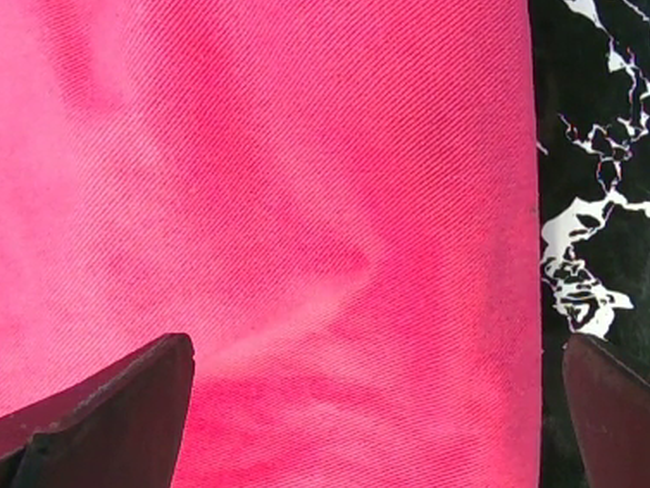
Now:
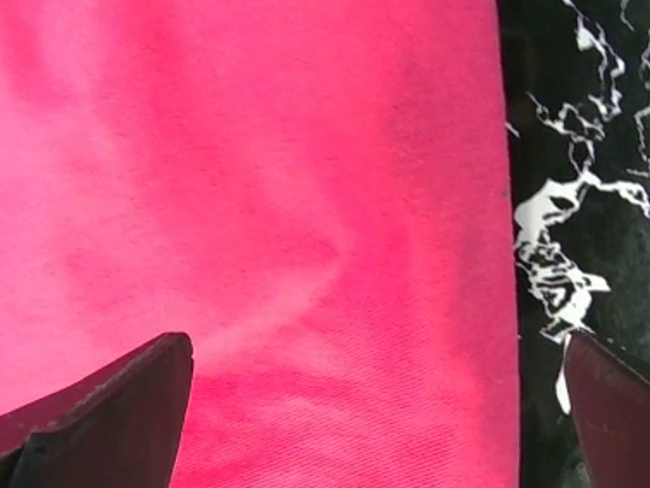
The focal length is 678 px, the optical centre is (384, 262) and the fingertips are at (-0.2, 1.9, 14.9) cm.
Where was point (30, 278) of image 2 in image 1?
[71, 277]
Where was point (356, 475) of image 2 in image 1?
[379, 480]
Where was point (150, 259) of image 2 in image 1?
[187, 263]
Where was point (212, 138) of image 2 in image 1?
[252, 148]
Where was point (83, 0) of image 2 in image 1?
[136, 14]
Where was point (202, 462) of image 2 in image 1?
[229, 463]
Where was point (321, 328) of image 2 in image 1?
[349, 335]
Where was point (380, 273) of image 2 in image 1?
[410, 283]
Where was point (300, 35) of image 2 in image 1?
[341, 51]
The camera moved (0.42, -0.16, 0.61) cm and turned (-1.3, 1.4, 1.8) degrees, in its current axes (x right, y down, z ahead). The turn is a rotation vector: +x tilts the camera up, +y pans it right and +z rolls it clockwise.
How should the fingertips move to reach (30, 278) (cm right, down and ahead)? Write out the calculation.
Match in image 1: (71, 277)
Lens distortion: small, but the parallax is too slight for a reliable depth
Estimated depth: about 20.3 cm
Right of the camera = (x - centre x) * depth / focal length = (30 - 384) * 20.3 / 678 = -10.6 cm
Down from the camera = (y - centre y) * depth / focal length = (278 - 262) * 20.3 / 678 = 0.5 cm
Offset = (right, down, depth) - fingertips = (-10.6, 0.5, 20.3) - (-0.2, 1.9, 14.9) = (-10.4, -1.4, 5.4) cm
Between the fingers? no
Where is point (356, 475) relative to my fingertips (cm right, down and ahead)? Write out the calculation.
Match in image 1: (379, 480)
Lens distortion: small, but the parallax is too slight for a reliable depth
Estimated depth: about 22.2 cm
Right of the camera = (x - centre x) * depth / focal length = (356 - 384) * 22.2 / 678 = -0.9 cm
Down from the camera = (y - centre y) * depth / focal length = (475 - 262) * 22.2 / 678 = 7.0 cm
Offset = (right, down, depth) - fingertips = (-0.9, 7.0, 22.2) - (-0.2, 1.9, 14.9) = (-0.7, 5.1, 7.3) cm
Between the fingers? no
